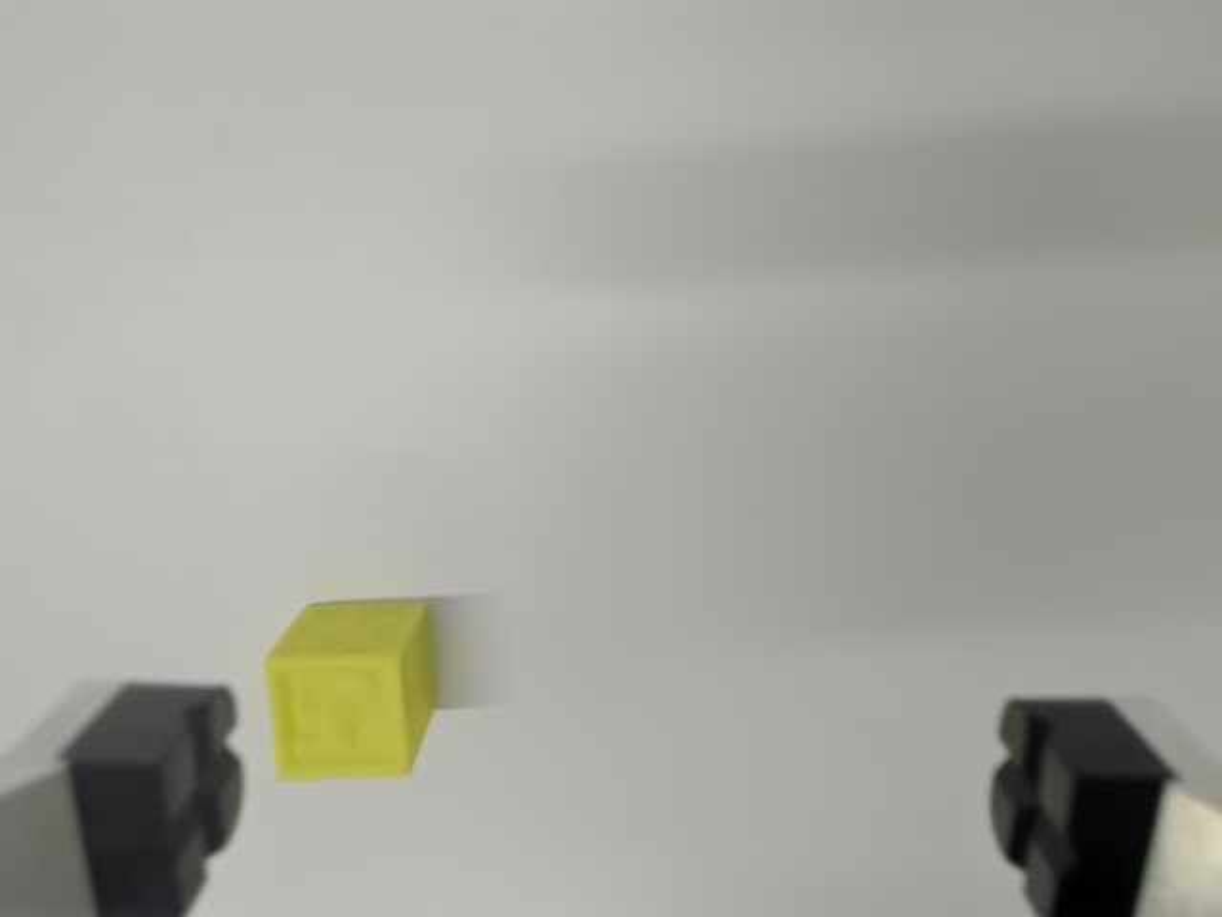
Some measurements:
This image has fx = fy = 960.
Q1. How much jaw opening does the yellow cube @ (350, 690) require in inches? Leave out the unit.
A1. 2.8

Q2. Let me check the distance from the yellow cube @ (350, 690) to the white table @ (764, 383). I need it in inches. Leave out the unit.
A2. 8.4

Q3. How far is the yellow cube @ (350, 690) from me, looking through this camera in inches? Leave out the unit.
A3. 15.4

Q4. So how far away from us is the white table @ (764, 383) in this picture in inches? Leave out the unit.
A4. 16.2

